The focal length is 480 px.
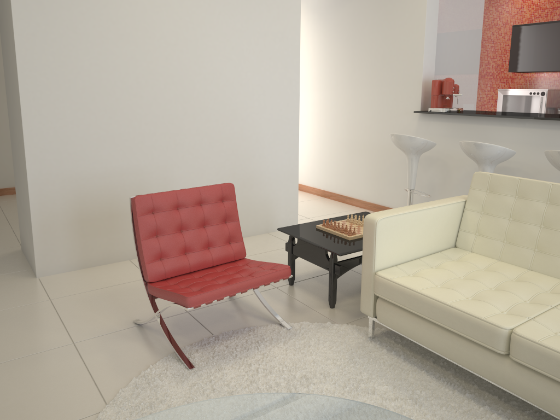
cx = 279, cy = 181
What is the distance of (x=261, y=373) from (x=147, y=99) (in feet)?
8.01

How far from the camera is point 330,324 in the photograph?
2.97m

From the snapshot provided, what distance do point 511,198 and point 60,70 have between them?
126 inches

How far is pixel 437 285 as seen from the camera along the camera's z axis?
2520mm

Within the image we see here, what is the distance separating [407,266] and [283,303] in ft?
3.10

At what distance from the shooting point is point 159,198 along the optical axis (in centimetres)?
286

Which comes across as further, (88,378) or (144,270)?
(144,270)

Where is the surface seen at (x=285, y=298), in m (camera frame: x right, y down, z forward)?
(0.04, 0.81, 3.36)

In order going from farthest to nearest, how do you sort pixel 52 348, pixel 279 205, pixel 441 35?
pixel 441 35 → pixel 279 205 → pixel 52 348

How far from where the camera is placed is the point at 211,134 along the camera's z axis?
171 inches

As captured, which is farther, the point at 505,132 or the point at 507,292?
the point at 505,132

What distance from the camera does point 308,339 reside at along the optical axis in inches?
109

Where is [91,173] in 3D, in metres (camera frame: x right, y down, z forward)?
(-1.48, -0.06, 3.80)

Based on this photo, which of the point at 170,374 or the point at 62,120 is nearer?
the point at 170,374

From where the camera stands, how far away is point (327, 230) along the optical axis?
136 inches

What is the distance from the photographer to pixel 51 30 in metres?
3.49

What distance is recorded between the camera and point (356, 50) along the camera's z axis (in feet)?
18.8

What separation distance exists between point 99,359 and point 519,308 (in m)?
2.13

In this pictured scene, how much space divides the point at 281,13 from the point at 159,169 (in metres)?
1.86

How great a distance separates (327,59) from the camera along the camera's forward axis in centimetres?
618

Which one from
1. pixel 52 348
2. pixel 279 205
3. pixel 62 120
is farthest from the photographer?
pixel 279 205

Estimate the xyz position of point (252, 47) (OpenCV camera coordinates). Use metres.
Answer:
(-0.25, -1.23, 4.44)

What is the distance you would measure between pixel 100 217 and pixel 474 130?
344cm
